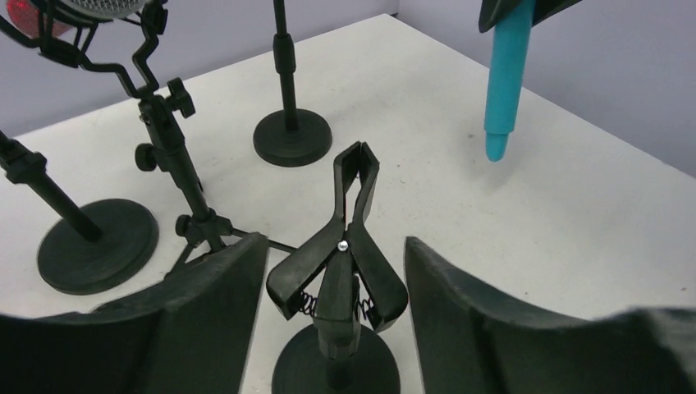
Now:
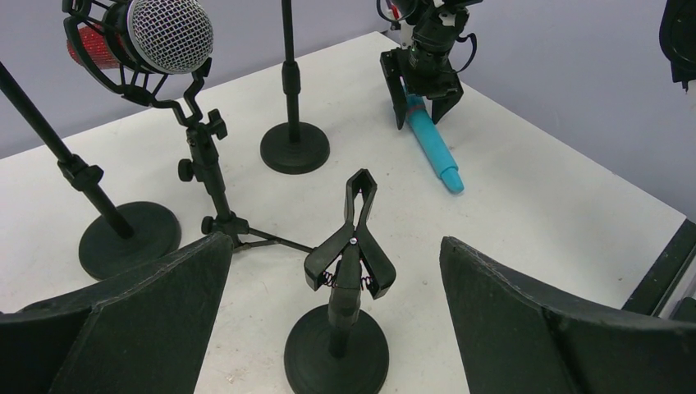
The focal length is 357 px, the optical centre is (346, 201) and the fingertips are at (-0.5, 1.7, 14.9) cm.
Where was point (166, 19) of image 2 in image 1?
out of view
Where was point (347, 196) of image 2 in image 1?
[336, 179]
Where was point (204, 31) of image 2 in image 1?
out of view
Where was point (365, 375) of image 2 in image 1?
out of view
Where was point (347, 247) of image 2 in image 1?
[333, 256]
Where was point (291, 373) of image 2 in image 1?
out of view
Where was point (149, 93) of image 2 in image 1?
[78, 51]
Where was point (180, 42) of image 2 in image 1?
out of view
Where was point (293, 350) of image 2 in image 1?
[282, 378]
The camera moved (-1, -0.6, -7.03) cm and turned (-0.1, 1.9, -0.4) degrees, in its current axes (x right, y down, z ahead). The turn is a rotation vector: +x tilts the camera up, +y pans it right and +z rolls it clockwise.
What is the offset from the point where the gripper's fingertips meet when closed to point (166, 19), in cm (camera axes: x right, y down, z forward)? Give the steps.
Match in image 1: out of view, so can't triangulate
Depth ≈ 21.9 cm
Right of the camera ≈ -11.2 cm
Down from the camera ≈ -11.3 cm
From the fingertips = (right, down, depth) - fingertips = (-11.2, -11.3, 21.9) - (-0.5, 1.7, 14.9) = (-10.7, -13.0, 7.0) cm
Between the fingers? no
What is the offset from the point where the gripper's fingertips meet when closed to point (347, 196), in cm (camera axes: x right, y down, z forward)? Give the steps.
Match in image 1: (336, 179)
Lens distortion: small
Corrected for the turn = (336, 179) rotated by (0.1, -1.9, 0.4) degrees = (324, 178)
Shift in x = 324 - 347 = -23 px
Pixels from centre = 324 - 346 = -22 px
Depth = (focal length · move right - pixels from centre · move ahead) / shift = (357 · (-1) - (-22) · (-7.03)) / (-23) = (-357 - 154.66) / (-23) = -511.66 / (-23) = 22.2 cm
Right of the camera = (x - centre x) · depth / focal length = (347 - 346) · 22.2 / 357 = 0.1 cm
Down from the camera = (y - centre y) · depth / focal length = (196 - 201) · 22.2 / 357 = -0.3 cm
From the fingertips = (right, down, depth) - fingertips = (0.1, -0.3, 22.2) - (-0.5, 1.7, 14.9) = (0.6, -2.0, 7.3) cm
Between the fingers? no
